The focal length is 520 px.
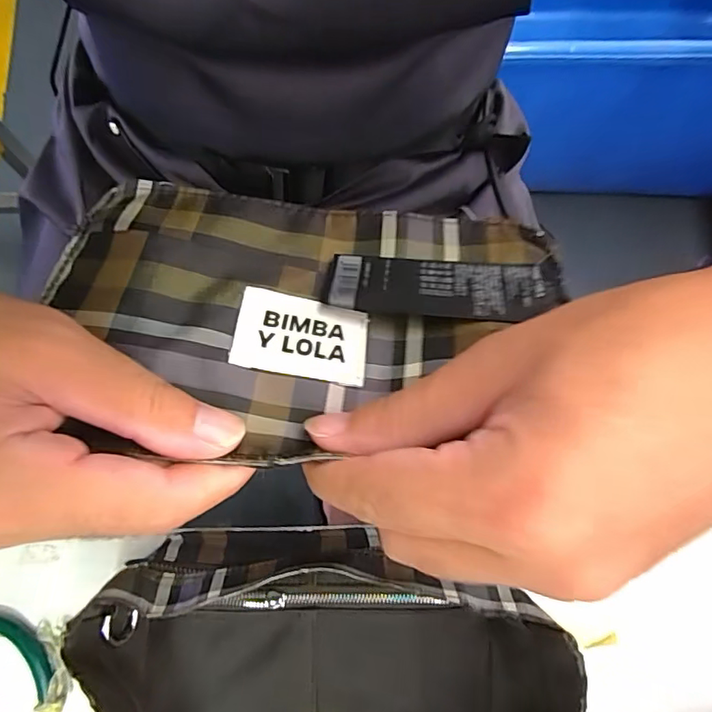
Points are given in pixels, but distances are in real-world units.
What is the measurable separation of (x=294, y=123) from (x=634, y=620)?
13.76 inches

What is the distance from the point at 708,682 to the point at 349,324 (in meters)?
0.275

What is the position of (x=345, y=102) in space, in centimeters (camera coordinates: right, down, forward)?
(-0.7, -15.0, 32.3)

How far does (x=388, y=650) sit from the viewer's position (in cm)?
26.9

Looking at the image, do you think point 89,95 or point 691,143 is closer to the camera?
point 89,95

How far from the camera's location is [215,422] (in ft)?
0.537

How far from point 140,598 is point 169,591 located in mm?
15

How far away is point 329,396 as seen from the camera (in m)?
0.187

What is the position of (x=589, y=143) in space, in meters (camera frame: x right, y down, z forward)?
(0.445, -0.403, 1.062)

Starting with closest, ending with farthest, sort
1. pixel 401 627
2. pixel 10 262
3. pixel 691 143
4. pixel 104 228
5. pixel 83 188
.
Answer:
pixel 104 228 < pixel 401 627 < pixel 83 188 < pixel 691 143 < pixel 10 262

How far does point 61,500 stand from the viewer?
0.424 ft

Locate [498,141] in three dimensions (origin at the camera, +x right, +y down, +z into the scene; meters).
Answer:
(0.105, -0.158, 0.409)

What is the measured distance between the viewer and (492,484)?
0.388 ft

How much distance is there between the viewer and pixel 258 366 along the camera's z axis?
187 mm

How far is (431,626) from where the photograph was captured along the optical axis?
0.892 ft

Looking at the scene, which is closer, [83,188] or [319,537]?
[319,537]

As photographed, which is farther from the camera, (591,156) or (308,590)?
(591,156)

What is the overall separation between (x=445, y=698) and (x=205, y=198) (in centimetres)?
27.5

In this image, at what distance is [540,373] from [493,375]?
1.6 centimetres

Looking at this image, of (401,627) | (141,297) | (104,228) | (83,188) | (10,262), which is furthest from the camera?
(10,262)

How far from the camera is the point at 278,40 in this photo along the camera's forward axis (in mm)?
261

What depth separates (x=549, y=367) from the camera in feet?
0.422

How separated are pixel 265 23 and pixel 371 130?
116 mm
